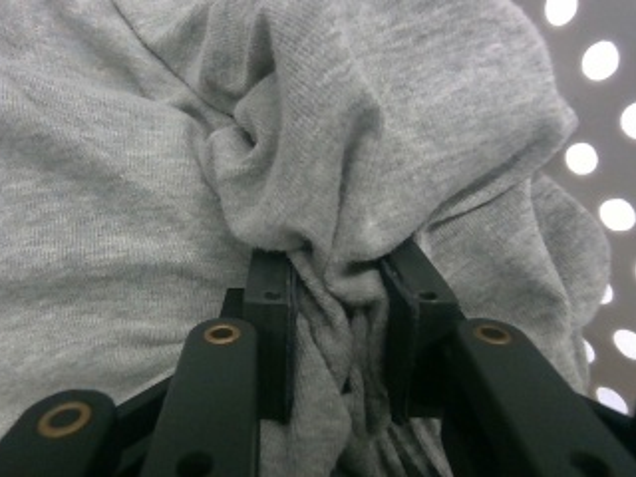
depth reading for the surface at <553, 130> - 8.4 cm
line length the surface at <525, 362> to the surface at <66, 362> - 9.8 cm
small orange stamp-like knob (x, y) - Small orange stamp-like knob not visible
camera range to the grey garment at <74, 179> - 11.2 cm
